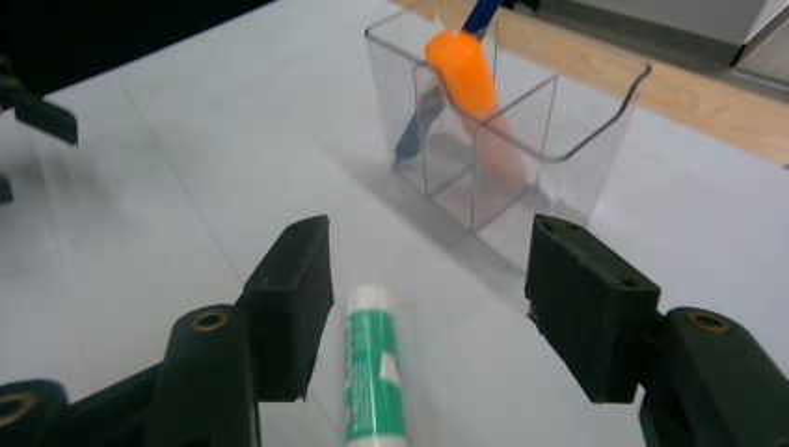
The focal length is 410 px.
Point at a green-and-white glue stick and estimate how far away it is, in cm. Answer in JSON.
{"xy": [376, 427], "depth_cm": 16.1}
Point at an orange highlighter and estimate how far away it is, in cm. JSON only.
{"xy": [453, 51], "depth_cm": 18.1}
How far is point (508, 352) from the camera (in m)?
0.198
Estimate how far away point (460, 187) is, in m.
0.223
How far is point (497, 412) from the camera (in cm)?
18.2
